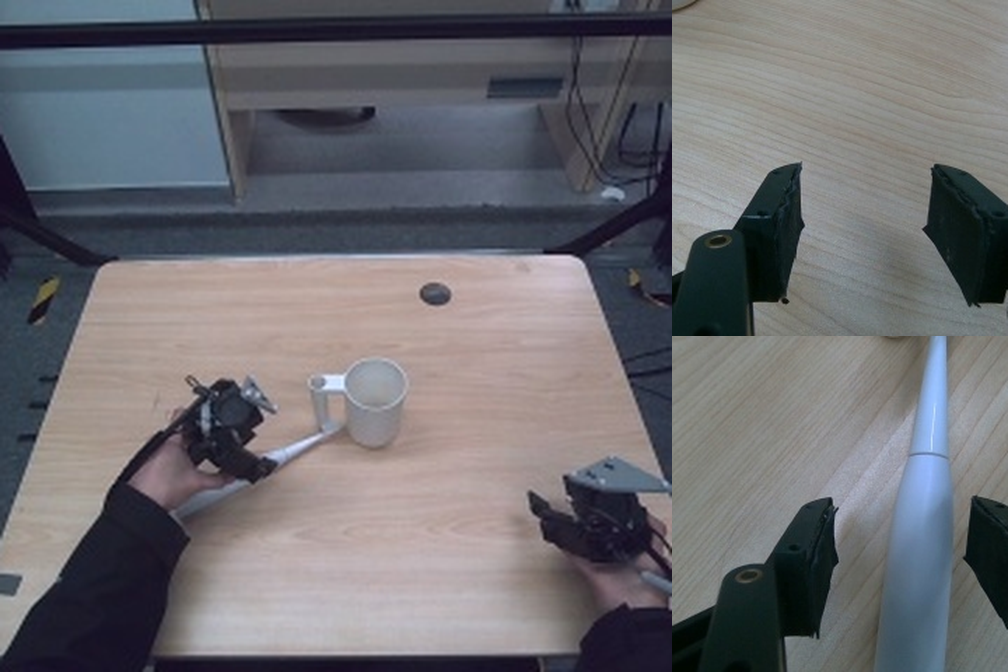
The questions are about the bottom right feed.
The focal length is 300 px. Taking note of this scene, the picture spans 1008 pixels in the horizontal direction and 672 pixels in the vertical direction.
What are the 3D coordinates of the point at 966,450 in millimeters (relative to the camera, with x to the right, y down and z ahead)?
(55, -23, 127)

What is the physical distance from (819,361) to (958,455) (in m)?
0.08

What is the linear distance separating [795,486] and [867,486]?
3.1 cm

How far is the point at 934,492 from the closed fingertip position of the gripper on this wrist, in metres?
0.02

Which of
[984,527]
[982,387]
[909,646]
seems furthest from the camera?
[982,387]

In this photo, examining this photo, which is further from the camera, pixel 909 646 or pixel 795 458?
pixel 795 458

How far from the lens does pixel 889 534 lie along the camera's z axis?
12.2 cm

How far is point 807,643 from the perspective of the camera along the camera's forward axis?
127 mm

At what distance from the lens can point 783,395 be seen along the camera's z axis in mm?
143

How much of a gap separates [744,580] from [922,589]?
0.07m

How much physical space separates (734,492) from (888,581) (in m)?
0.08

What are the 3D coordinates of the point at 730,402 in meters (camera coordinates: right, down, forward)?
(-0.050, -0.047, 0.146)

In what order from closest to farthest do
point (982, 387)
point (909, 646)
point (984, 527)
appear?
1. point (984, 527)
2. point (909, 646)
3. point (982, 387)

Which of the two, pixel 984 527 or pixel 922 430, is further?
pixel 922 430

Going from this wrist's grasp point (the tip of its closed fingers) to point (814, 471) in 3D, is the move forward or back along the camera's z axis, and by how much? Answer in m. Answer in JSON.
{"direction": "forward", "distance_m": 0.024}

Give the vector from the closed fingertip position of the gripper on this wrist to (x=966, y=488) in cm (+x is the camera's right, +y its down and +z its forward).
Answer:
(3.3, -1.4, 1.4)

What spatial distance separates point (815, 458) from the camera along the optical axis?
13.7 centimetres

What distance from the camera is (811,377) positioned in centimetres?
14.2

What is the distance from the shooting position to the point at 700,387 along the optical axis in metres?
0.15

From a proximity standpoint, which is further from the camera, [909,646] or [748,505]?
[748,505]

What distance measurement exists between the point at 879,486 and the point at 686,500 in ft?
0.28

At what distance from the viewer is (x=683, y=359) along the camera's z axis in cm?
15.2

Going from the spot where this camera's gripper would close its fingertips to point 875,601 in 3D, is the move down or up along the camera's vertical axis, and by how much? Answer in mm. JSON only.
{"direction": "down", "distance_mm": 33}

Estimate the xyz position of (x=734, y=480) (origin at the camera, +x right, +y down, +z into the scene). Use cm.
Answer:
(-4.7, -1.0, 14.1)

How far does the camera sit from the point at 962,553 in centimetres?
12.2

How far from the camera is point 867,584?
0.13m

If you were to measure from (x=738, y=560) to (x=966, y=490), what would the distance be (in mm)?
103
